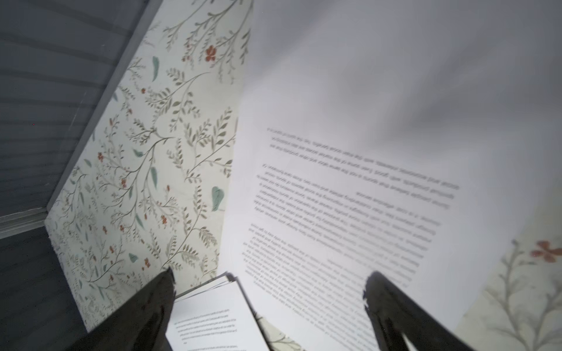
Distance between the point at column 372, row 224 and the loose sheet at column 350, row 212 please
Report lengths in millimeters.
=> That's roughly 18 mm.
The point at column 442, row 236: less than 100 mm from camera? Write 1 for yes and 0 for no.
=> 0
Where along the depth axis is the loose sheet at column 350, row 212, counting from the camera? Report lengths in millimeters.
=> That's 159 mm.
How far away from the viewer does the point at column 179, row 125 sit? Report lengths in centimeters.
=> The point at column 179, row 125 sits about 23.8 cm away.
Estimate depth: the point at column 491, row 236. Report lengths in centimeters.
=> Somewhere near 12.1 cm.
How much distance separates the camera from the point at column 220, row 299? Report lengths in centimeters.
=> That's 25.6 cm.
